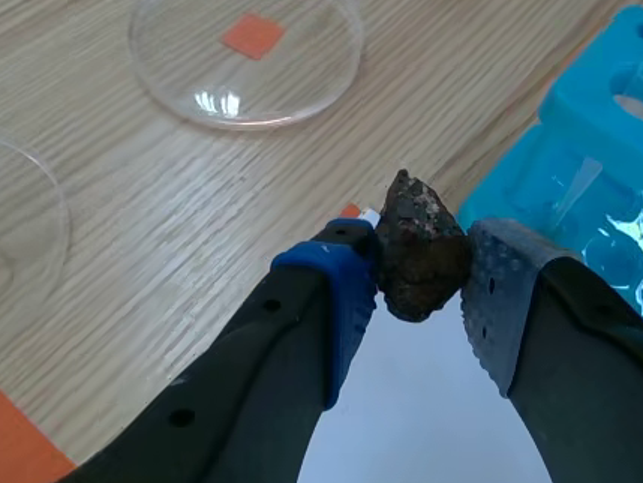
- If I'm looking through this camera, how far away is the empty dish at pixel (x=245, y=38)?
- 242 mm
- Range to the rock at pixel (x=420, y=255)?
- 129 mm
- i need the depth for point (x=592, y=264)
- 181 mm
